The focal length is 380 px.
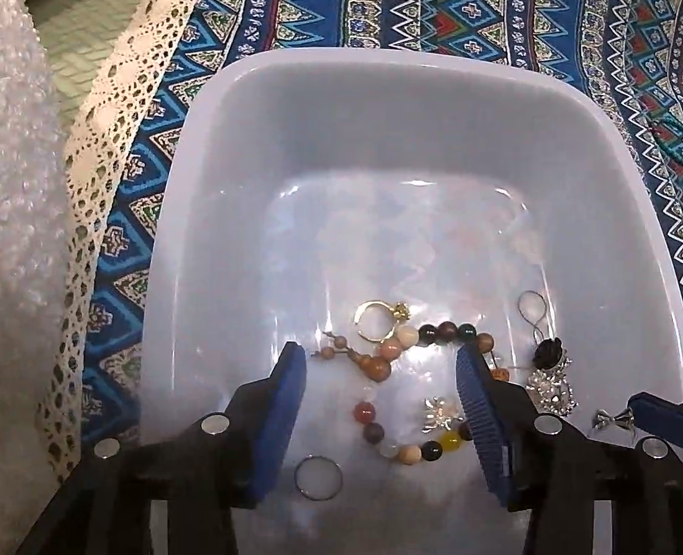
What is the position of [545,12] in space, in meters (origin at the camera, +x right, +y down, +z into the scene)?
(0.174, -0.231, 0.239)

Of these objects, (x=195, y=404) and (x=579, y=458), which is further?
(x=195, y=404)

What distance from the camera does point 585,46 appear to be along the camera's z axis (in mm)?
249

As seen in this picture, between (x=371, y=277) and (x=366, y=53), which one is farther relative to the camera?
(x=371, y=277)

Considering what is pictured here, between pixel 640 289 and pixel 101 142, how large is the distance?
27.0 cm

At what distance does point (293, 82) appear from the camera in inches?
6.32

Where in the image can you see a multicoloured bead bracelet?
(409, 389)

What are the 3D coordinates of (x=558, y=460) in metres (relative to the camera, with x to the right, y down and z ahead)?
(0.043, 0.038, 0.062)

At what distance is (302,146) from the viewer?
7.58 inches

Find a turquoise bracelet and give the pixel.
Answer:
(675, 142)

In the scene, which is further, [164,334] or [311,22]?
[311,22]

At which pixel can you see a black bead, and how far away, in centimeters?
(547,352), 17.6 centimeters

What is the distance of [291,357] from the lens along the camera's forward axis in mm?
116

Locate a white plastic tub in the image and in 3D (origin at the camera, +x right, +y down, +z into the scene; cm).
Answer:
(414, 91), at (3.5, -9.1, 17.0)

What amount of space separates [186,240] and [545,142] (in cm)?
18.9

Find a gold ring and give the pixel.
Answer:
[376,319]

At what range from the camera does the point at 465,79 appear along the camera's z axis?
0.16 m

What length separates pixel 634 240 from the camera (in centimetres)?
14.2

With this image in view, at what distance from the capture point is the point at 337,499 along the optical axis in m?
0.16

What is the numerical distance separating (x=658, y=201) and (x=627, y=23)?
7.68 inches

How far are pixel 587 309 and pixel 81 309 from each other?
241 millimetres

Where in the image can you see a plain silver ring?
(317, 477)

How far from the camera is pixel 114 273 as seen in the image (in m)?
0.14
